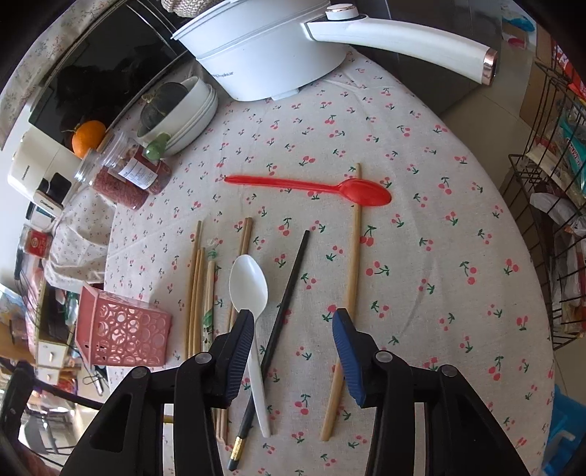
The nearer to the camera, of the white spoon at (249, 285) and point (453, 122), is the white spoon at (249, 285).
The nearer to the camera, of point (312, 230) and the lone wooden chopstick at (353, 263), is the lone wooden chopstick at (353, 263).
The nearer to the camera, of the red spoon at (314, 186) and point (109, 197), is the red spoon at (314, 186).
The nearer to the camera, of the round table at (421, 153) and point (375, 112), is the round table at (421, 153).
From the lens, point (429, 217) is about 156 mm away.
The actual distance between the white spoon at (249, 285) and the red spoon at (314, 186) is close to 107 mm.
